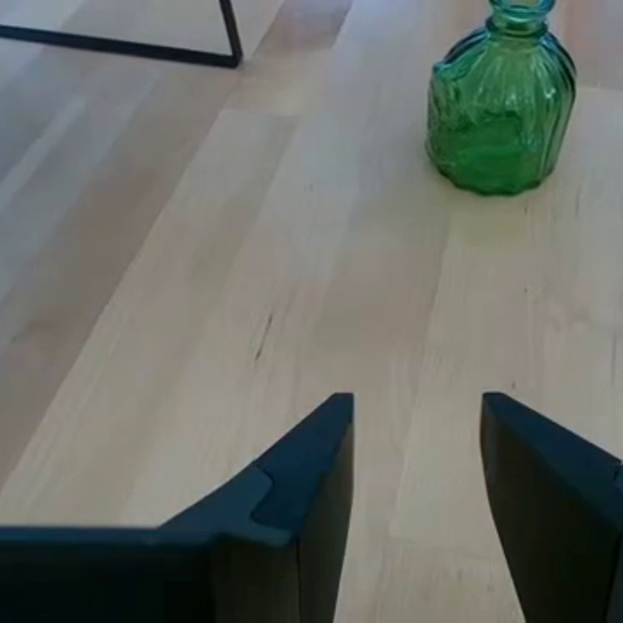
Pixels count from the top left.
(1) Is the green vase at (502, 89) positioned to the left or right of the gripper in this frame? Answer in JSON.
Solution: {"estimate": "right"}
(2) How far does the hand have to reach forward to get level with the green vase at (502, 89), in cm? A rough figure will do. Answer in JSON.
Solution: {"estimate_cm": 16}
